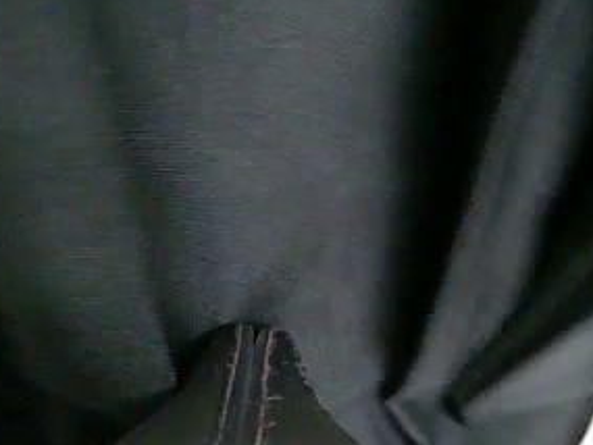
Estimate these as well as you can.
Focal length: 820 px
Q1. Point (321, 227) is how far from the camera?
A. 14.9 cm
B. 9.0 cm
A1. A

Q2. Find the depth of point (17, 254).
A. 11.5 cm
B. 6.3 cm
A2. A

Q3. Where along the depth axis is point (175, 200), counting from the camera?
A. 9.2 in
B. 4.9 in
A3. B

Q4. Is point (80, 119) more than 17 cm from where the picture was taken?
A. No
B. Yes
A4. A

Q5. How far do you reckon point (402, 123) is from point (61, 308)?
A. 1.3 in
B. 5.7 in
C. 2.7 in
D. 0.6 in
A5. C

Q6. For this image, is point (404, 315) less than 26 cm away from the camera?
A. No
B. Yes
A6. B

